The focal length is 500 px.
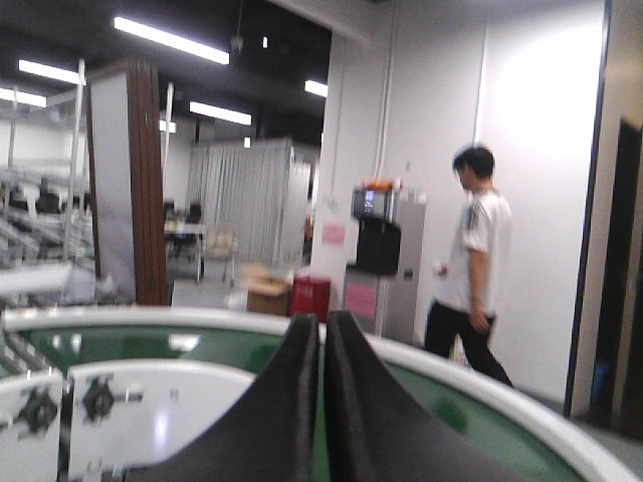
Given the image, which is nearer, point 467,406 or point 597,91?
point 467,406

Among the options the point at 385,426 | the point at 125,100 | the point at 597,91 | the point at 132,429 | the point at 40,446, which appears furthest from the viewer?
the point at 597,91

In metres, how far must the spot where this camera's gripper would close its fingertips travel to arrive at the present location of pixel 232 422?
0.047

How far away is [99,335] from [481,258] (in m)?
1.735

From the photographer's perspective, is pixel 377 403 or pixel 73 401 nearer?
pixel 377 403

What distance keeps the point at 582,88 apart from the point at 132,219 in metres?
2.824

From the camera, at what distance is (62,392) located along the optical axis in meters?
1.017

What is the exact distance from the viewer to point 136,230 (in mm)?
2027

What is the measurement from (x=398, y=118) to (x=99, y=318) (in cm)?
317.6

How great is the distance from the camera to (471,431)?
1052 millimetres

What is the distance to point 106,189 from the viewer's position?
7.300ft

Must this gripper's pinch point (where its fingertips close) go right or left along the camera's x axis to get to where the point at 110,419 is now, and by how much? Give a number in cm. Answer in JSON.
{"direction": "left", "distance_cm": 45.4}

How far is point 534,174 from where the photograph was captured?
11.050ft

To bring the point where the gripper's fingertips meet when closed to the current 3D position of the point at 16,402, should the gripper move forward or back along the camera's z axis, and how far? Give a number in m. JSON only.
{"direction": "forward", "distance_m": 0.825}

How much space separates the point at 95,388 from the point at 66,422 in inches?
3.24

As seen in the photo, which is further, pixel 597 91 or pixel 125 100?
pixel 597 91

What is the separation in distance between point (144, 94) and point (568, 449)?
1840mm

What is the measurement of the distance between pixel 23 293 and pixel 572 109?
125.95 inches

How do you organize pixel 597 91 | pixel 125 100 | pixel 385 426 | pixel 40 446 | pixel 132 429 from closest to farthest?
1. pixel 385 426
2. pixel 40 446
3. pixel 132 429
4. pixel 125 100
5. pixel 597 91

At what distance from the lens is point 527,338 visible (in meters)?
3.318

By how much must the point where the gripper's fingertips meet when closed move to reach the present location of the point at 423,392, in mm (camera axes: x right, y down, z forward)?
(255, 386, 1133)

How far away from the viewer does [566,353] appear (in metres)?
3.154

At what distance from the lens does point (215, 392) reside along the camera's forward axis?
1.108 meters

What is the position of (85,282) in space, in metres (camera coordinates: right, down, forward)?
(-0.932, 0.224, 1.987)

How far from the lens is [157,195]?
201.1 centimetres

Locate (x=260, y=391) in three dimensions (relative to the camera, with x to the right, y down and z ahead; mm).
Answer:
(-10, 28, 85)

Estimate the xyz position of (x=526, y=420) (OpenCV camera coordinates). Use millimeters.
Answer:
(439, 416, 1077)
